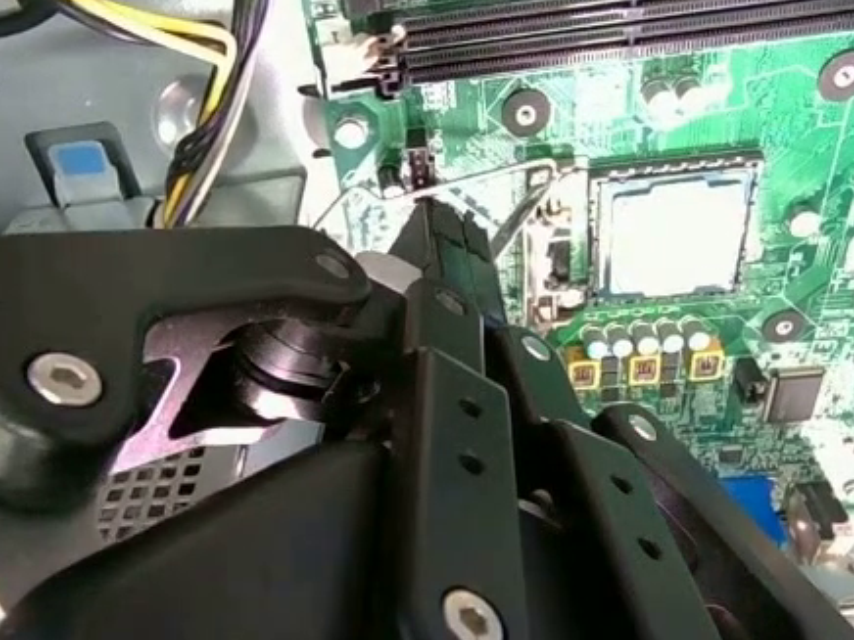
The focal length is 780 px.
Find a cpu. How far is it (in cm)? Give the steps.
Pixel: (678, 229)
Edges: (592, 238), (746, 228)
Span in pixels = √((746 − 592)² + (238 − 228)²) = 154 px
Physical span ≈ 4.0 cm
Depth = focal length × physical span / span in pixels = 780 × 4.0 / 154 = 20.3 cm
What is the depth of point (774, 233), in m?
0.21
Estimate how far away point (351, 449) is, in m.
0.09
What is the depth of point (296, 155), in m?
0.21
